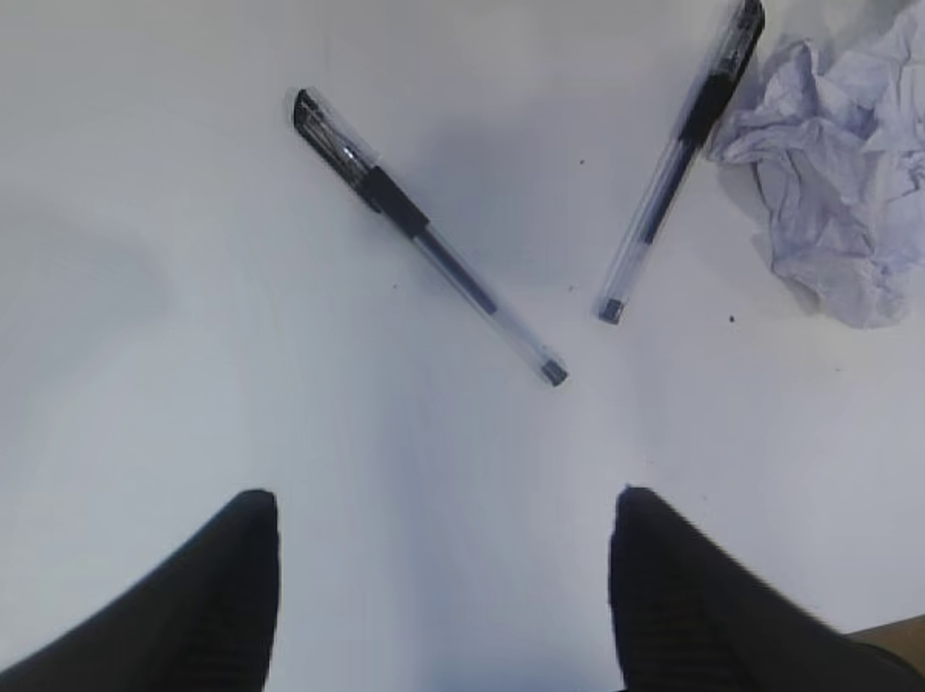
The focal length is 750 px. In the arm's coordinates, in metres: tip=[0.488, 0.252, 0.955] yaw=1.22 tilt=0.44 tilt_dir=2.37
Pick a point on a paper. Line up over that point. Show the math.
Paper: at (834, 139)
Going straight down, the gripper lands at: (353, 438)
Gap right in the picture ≈ 0.172 m
Gap up in the picture ≈ 0.115 m
Picture right, in the arm's axes = (cos(yaw), sin(yaw)) = (cos(1.22), sin(1.22)) = (0.344, 0.939)
Picture up, in the arm's axes = (-sin(yaw), cos(yaw)) = (-0.939, 0.344)
Move = gap right × picture right + gap up × picture up = 0.172 × (0.344, 0.939) + 0.115 × (-0.939, 0.344) = (-0.049, 0.201) m
Goal = tip + move = (0.488, 0.252) + (-0.049, 0.201) = (0.439, 0.453) m
Distance to move = √((-0.049)² + 0.201²) = 0.207 m
Already lined up (within 0.02 m)? 0.207 ≥ 0.02, so no
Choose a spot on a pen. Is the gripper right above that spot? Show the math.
Pen: at (317, 122)
Going straight down, the gripper lands at: (353, 438)
Gap right in the picture ≈ -0.016 m
Gap up in the picture ≈ 0.122 m
Picture right, in the arm's axes = (cos(yaw), sin(yaw)) = (cos(1.22), sin(1.22)) = (0.344, 0.939)
Picture up, in the arm's axes = (-sin(yaw), cos(yaw)) = (-0.939, 0.344)
Move = gap right × picture right + gap up × picture up = -0.016 × (0.344, 0.939) + 0.122 × (-0.939, 0.344) = (-0.120, 0.027) m
Goal = tip + move = (0.488, 0.252) + (-0.120, 0.027) = (0.368, 0.279) m
Distance to move = √((-0.120)² + 0.027²) = 0.123 m
Lined up (within 0.02 m)? 0.123 ≥ 0.02, so no
